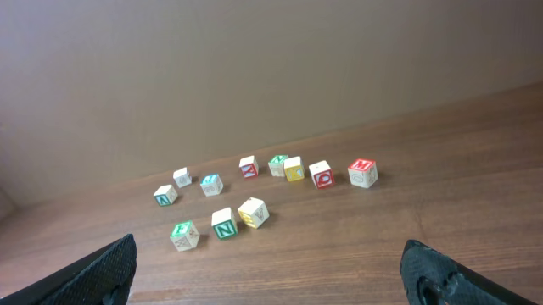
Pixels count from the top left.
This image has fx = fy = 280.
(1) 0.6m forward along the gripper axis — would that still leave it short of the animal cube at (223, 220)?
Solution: no
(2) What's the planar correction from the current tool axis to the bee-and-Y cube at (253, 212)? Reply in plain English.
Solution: It's 0.024m to the left and 0.173m down.
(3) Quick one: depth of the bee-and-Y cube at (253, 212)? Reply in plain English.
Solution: The depth is 0.397m.
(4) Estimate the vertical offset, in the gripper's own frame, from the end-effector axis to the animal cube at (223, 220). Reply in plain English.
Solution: Go 0.186m down.
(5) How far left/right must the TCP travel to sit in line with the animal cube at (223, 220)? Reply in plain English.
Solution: About 0.067m to the left, I think.
